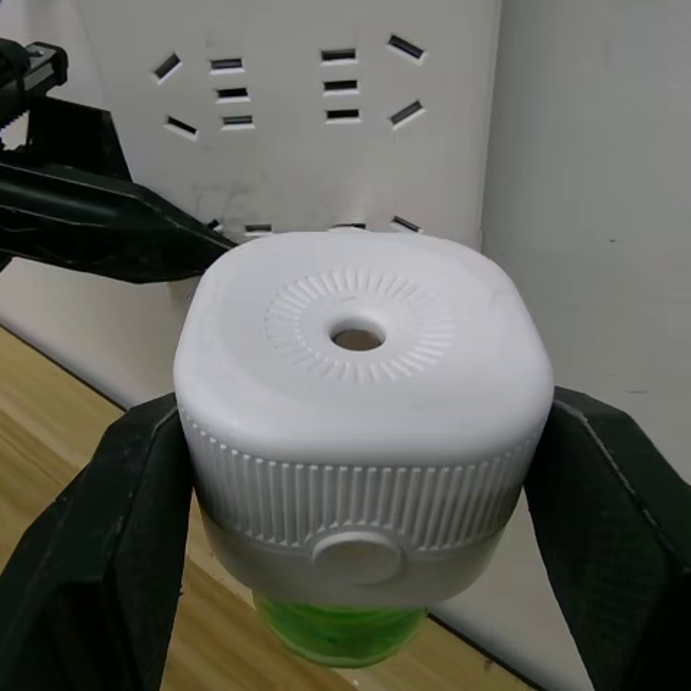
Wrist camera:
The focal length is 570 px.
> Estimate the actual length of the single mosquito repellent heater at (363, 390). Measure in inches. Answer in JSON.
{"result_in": 3.0}
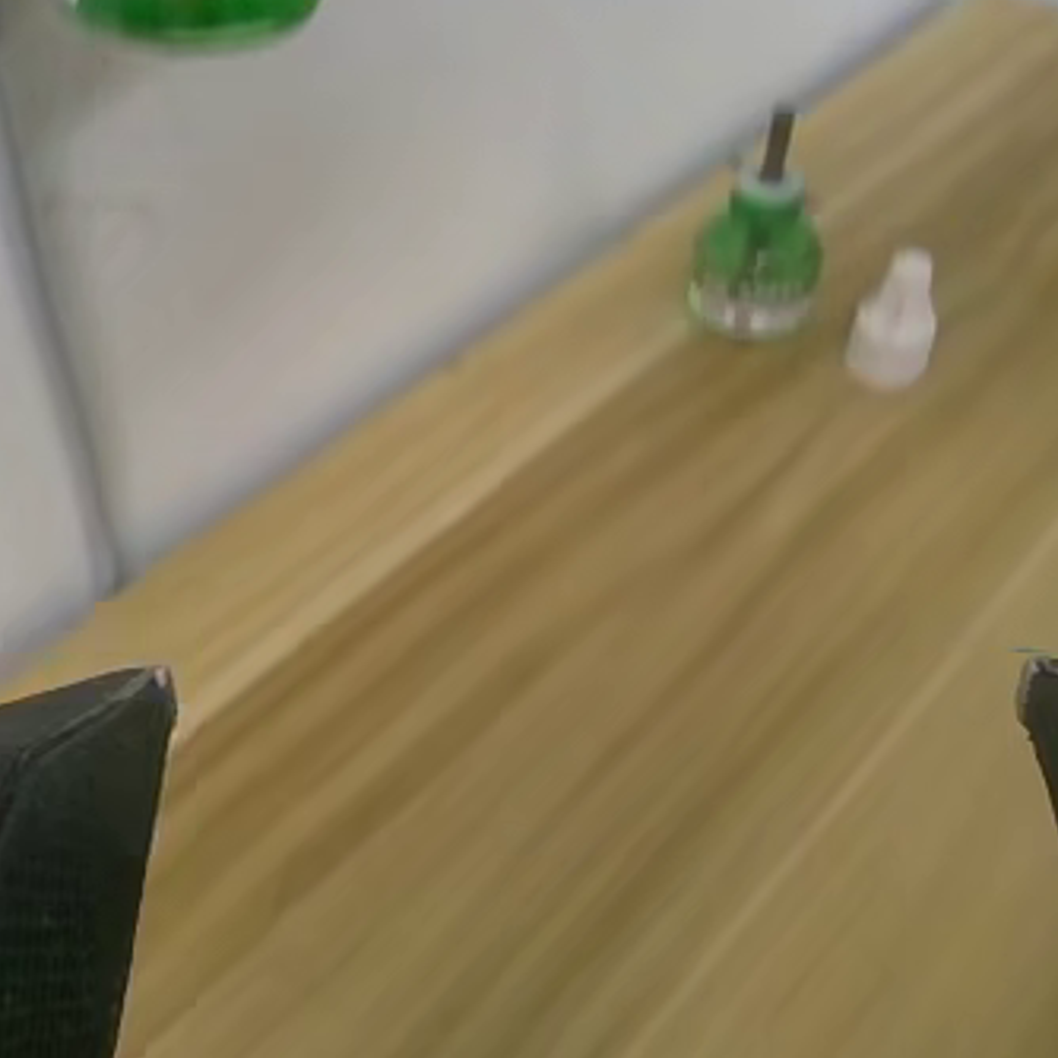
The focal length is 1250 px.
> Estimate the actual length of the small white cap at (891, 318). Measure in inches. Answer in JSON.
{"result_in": 1.9}
